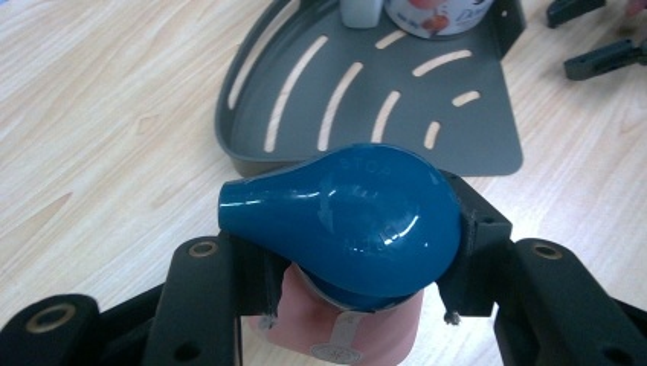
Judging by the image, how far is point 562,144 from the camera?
0.837ft

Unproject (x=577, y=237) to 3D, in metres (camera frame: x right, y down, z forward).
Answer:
(0.180, 0.038, 0.233)

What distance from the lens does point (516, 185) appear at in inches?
9.64

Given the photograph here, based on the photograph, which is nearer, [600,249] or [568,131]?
[600,249]

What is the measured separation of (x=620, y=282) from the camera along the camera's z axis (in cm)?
22.3

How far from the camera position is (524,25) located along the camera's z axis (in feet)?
0.80

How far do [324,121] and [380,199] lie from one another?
0.19 meters

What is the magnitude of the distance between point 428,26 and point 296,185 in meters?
0.25

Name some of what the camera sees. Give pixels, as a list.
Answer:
- pink bottle (344,328)

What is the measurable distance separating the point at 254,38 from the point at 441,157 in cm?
16.6

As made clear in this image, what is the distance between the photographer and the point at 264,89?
269 mm

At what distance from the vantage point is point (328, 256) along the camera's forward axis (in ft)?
0.25

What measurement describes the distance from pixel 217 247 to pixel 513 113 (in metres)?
0.27

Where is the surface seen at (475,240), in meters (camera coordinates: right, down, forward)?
(0.036, 0.013, 0.077)

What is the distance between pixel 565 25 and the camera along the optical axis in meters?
0.29

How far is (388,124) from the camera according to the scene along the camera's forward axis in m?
0.26

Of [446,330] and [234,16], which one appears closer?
[446,330]

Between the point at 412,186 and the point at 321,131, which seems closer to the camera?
the point at 412,186
